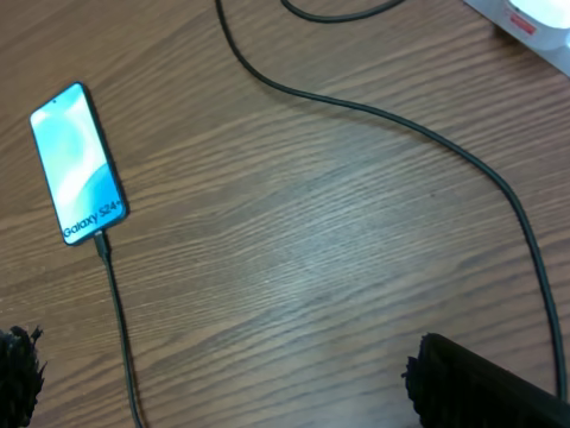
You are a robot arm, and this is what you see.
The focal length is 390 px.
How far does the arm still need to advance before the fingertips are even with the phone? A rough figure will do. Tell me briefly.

Estimated 31 centimetres.

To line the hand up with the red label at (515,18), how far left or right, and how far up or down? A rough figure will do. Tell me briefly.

Move 18 centimetres right and 8 centimetres up to align with the red label at (515,18).

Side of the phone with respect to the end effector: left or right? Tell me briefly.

Pretty sure it's left.

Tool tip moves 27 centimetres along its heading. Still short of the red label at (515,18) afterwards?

nope

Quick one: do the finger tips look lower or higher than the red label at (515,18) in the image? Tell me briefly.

In the image, the finger tips appear lower than the red label at (515,18).

